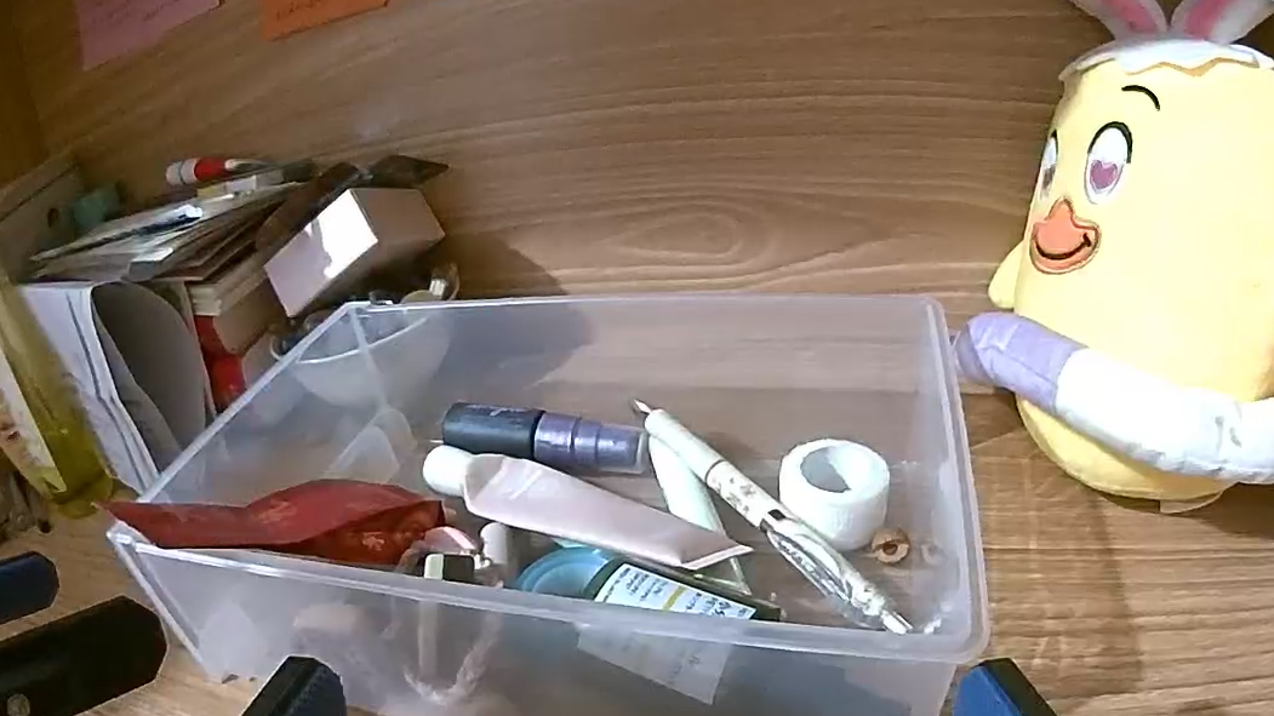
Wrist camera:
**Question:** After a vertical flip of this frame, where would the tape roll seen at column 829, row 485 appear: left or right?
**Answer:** right

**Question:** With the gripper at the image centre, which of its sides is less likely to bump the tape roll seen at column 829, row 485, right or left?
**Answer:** left

